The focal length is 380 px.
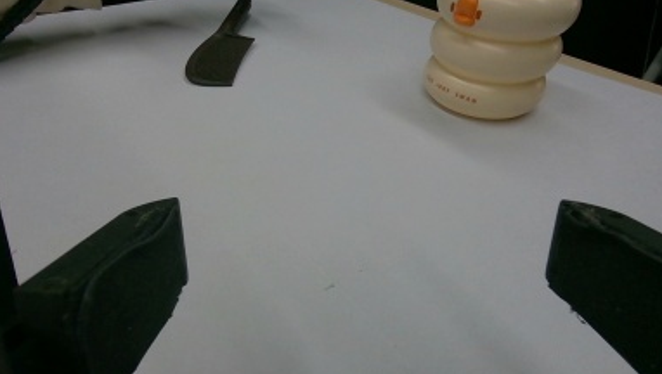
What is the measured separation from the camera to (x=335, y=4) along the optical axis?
1.813 feet

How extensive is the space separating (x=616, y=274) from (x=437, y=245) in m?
0.138

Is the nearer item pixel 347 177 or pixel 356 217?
pixel 356 217

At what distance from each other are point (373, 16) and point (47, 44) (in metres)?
0.389

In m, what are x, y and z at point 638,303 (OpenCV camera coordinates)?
(0.058, 0.022, 0.070)

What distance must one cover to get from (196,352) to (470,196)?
0.180 meters

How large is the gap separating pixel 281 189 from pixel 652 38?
1.756m

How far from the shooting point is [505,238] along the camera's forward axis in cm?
21.6

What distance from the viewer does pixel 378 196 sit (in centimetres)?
24.0

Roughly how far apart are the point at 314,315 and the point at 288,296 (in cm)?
1.7

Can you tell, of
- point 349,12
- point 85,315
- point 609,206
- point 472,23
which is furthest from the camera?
point 349,12

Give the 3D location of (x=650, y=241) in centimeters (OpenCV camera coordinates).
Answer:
(6.0, 1.0, 6.9)

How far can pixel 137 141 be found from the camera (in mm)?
279

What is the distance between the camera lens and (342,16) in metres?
0.508

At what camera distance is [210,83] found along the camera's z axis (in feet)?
1.141

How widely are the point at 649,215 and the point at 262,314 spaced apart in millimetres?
242

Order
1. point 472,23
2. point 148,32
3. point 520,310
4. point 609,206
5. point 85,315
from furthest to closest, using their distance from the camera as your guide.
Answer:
point 148,32, point 472,23, point 609,206, point 520,310, point 85,315

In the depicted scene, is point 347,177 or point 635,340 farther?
point 347,177

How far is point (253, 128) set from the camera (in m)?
0.295

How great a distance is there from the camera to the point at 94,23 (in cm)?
46.5

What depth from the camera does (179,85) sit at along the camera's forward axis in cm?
34.8

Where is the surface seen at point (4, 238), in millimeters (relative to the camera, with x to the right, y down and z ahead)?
(-188, 29, 217)

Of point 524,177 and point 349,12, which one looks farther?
point 349,12
